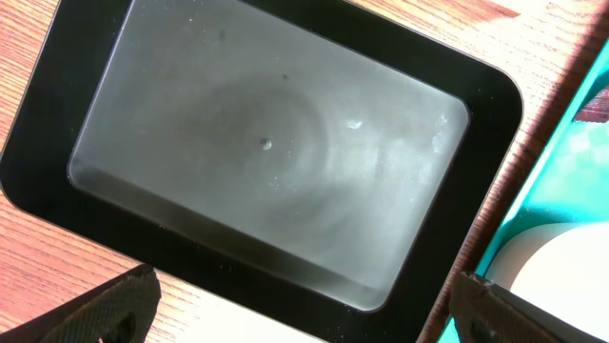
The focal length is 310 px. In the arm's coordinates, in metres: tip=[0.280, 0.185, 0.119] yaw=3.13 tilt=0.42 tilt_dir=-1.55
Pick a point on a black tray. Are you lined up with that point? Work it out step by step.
Black tray: at (41, 191)
Where the gripper would land: (306, 212)
Offset right in the image ≈ -0.174 m
Offset up in the image ≈ 0.016 m
Image right, in the arm's axes = (cos(yaw), sin(yaw)) = (cos(3.13), sin(3.13)) = (-1.000, 0.012)
Image up, in the arm's axes = (-sin(yaw), cos(yaw)) = (-0.012, -1.000)
Move = offset right × image right + offset up × image up = -0.174 × (-1.000, 0.012) + 0.016 × (-0.012, -1.000) = (0.174, -0.018) m
New position = tip + move = (0.280, 0.185) + (0.174, -0.018) = (0.454, 0.167) m
Length of the move = √(0.174² + (-0.018)²) = 0.175 m
Lined up (within 0.02 m)? 0.175 ≥ 0.02, so no
